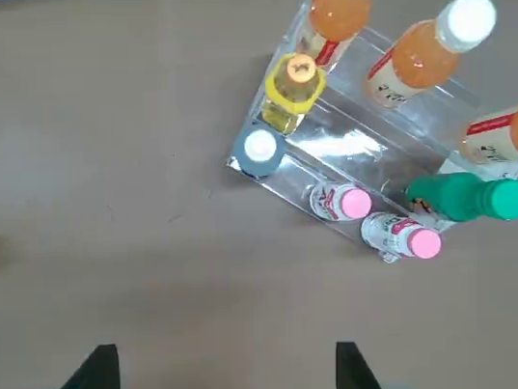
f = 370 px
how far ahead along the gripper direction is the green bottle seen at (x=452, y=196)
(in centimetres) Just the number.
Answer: 31.8
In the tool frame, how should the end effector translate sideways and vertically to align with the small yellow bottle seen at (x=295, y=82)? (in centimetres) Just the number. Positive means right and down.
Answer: [5.2, -16.1]
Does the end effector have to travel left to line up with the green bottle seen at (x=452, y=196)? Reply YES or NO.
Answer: NO.
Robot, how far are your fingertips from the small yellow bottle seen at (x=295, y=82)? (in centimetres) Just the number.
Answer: 29.3
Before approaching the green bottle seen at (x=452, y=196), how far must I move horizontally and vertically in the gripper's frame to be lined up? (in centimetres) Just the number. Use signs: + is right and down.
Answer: [26.0, -4.1]
